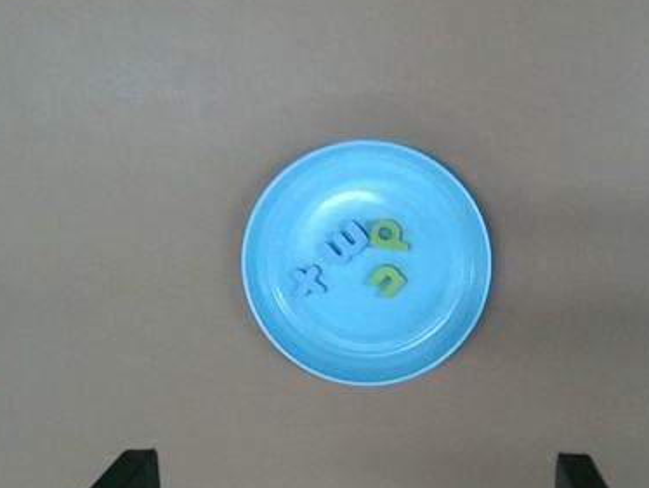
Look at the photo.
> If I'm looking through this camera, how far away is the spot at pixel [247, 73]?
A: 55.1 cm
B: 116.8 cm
A: 55.1 cm
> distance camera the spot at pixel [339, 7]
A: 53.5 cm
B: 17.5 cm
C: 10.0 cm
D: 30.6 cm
A: 53.5 cm
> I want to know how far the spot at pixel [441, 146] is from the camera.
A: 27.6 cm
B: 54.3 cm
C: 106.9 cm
B: 54.3 cm
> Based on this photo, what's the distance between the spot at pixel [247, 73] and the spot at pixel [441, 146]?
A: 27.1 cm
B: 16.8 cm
B: 16.8 cm
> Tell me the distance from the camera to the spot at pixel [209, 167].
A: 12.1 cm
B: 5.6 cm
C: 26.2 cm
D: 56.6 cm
D: 56.6 cm
